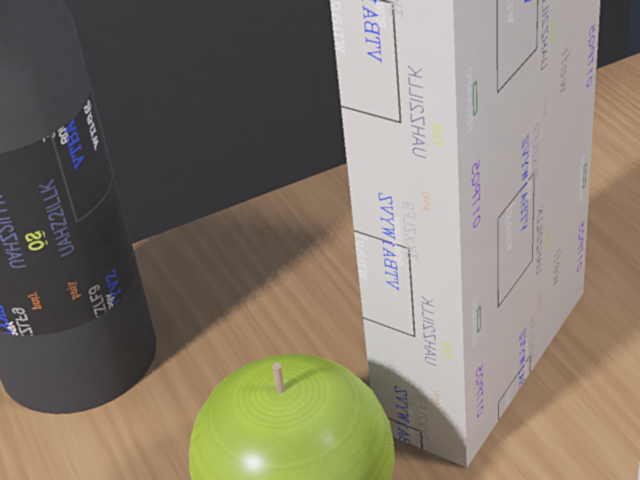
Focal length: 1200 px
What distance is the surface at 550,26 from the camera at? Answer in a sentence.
The depth of the surface at 550,26 is 0.34 metres.
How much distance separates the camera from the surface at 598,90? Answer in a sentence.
The surface at 598,90 lies at roughly 0.56 metres from the camera.
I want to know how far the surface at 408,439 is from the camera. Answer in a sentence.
In this image, the depth of the surface at 408,439 is roughly 0.40 metres.
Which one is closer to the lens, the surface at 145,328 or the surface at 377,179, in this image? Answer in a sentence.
Between the surface at 377,179 and the surface at 145,328, the nearer to the camera turns out to be the surface at 377,179.
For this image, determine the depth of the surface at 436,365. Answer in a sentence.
From where the picture was taken, the surface at 436,365 is about 0.37 metres away.
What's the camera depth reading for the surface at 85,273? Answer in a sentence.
By my estimate, the surface at 85,273 is 0.40 metres from the camera.
